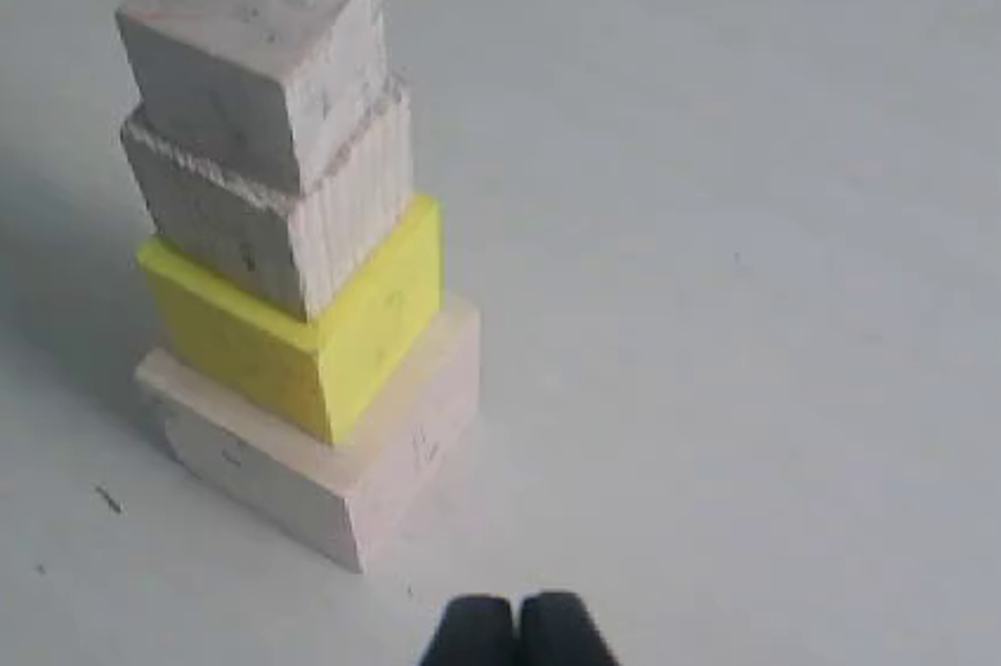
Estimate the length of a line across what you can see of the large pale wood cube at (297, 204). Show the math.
Actual size ≈ 6.8 cm
Endpoints: (154, 222), (412, 191)
Size in the image = √((412 − 154)² + (222 − 191)²) = 260 px
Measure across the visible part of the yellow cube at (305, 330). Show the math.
Actual size ≈ 8.1 cm
Endpoints: (177, 351), (438, 310)
Size in the image = √((438 − 177)² + (351 − 310)²) = 264 px
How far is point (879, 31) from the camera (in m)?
0.550
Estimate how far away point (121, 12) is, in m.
0.240
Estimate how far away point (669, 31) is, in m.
0.549
